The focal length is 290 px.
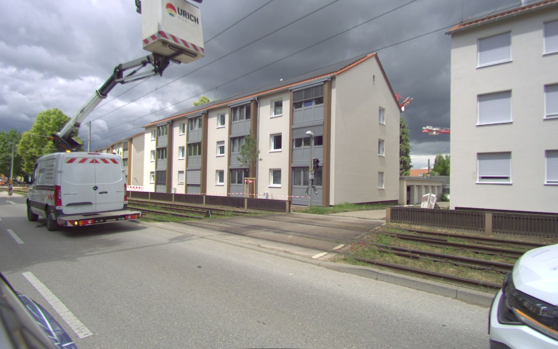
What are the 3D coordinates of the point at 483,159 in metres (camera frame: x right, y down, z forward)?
(9.67, -0.61, 13.42)

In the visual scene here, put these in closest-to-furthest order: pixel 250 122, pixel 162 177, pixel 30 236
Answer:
1. pixel 30 236
2. pixel 250 122
3. pixel 162 177

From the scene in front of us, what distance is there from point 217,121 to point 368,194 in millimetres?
15032

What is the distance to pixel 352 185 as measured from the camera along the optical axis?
66.4 feet

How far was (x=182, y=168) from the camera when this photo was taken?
31.3 metres

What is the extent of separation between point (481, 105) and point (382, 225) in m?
8.52

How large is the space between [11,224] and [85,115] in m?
4.49

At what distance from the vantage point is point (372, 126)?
2271 cm

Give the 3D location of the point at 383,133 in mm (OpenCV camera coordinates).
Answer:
(9154, -3218, 24318)

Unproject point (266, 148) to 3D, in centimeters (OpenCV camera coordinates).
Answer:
(-61, -189, 2273)

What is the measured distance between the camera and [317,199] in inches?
740

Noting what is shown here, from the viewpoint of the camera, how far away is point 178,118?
3158 centimetres

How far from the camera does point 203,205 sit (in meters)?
18.6

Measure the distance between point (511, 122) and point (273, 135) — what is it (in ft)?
47.4

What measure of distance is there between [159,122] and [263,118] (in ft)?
63.9

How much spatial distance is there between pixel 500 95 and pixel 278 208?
36.9 ft

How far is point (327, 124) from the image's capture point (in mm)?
18482

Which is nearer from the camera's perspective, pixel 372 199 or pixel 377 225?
pixel 377 225

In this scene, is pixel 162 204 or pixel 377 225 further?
pixel 162 204

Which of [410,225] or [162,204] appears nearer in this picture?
[410,225]

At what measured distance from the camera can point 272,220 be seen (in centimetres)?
1135

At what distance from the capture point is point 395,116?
1040 inches

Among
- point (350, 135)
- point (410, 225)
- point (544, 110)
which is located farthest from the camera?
point (350, 135)
